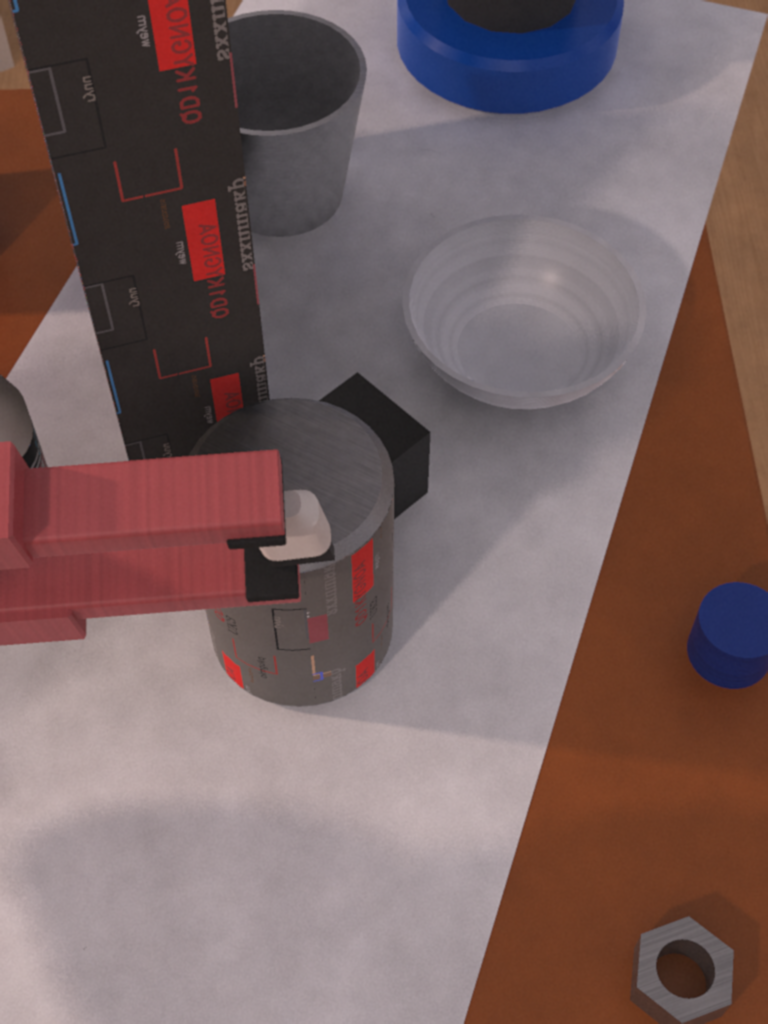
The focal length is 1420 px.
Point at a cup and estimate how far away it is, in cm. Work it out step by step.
Position in the image: (290, 93)
Edge pixels: (293, 11), (317, 227)
Span in pixels = sqrt((317 - 293)**2 + (227 - 11)**2) = 217 px
True span ~ 10.2 cm
Distance from the camera = focal length * true span / span in pixels = 1420 * 10.2 / 217 = 66.7 cm
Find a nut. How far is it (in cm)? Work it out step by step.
Position in the image: (697, 950)
Edge pixels: (633, 968), (732, 972)
Span in pixels = sqrt((732 - 633)**2 + (972 - 968)**2) = 99 px
True span ~ 3.4 cm
Distance from the camera = focal length * true span / span in pixels = 1420 * 3.4 / 99 = 48.8 cm
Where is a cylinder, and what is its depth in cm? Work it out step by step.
Position in the image: (731, 636)
Edge pixels: (727, 583), (727, 687)
Span in pixels = 687 - 583 = 104 px
True span ~ 4.1 cm
Distance from the camera = focal length * true span / span in pixels = 1420 * 4.1 / 104 = 56.0 cm
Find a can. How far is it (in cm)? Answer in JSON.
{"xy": [335, 594], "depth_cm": 49.4}
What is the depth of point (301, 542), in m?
0.409
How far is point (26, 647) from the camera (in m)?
0.578
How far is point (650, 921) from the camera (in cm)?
51.6
